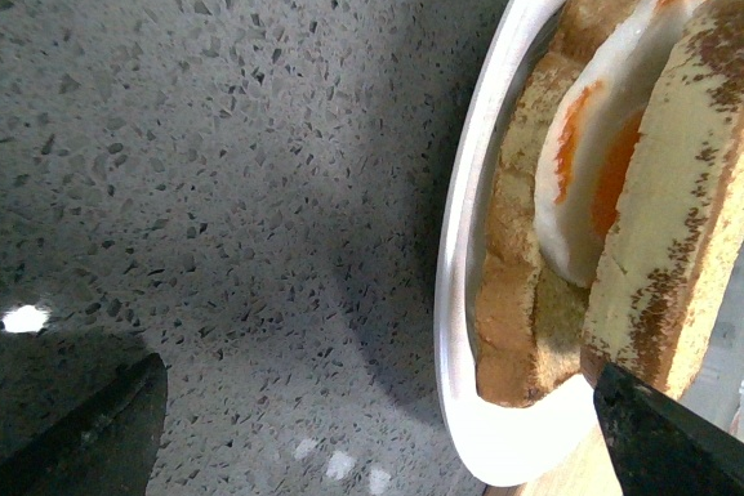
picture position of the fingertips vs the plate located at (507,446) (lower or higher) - higher
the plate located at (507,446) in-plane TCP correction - 5.2 cm right / 7.3 cm down
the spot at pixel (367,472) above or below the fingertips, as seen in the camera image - below
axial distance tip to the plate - 4.9 cm
